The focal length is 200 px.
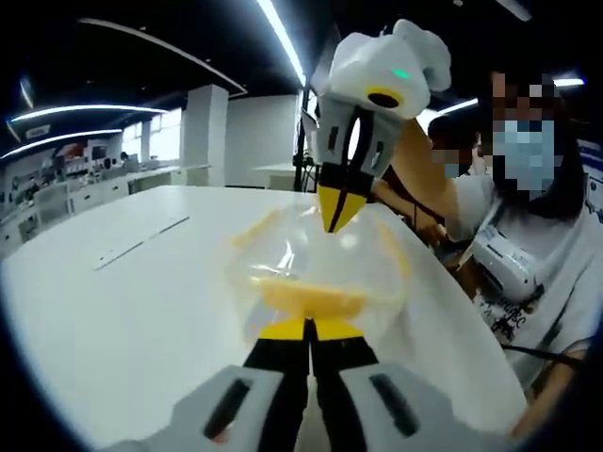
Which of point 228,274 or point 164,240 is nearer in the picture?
point 228,274

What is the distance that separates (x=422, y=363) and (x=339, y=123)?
22.8cm

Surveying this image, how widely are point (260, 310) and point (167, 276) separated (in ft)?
0.47

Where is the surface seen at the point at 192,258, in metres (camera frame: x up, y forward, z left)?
(-0.052, 0.269, 0.177)

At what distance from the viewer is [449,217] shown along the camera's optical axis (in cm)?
33.1

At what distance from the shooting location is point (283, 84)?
3.81 meters

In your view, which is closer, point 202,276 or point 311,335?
point 311,335

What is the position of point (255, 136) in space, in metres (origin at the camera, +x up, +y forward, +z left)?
(2.196, 4.449, 1.250)

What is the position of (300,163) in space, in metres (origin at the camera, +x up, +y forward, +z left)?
(0.314, 0.980, 0.032)

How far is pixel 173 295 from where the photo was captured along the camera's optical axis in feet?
0.61

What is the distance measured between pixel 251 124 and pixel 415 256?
5.05 metres

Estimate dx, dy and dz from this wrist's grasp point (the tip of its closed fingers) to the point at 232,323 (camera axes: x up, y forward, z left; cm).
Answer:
(-4.5, 4.2, 6.9)

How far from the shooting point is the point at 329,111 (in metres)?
0.15

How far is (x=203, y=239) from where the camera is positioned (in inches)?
13.22

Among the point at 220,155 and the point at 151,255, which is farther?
the point at 220,155

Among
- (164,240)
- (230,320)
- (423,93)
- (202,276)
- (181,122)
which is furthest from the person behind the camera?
(181,122)

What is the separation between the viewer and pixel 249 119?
170.73 inches

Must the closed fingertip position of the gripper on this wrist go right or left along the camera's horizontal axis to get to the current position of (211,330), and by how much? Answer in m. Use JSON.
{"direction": "left", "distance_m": 0.087}

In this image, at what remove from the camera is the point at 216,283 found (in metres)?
0.22

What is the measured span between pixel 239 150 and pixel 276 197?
4514 mm

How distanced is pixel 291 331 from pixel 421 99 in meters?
0.15

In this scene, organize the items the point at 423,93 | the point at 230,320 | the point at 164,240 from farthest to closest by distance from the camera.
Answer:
the point at 164,240, the point at 230,320, the point at 423,93

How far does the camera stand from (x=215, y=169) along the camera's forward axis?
156.73 inches

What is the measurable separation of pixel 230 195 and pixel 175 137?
17.233 feet

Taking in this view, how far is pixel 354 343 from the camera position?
71 millimetres

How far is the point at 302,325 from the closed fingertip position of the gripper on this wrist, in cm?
3.1

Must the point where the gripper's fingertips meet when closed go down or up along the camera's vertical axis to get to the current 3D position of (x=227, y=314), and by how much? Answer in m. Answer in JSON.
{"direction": "down", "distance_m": 0.041}
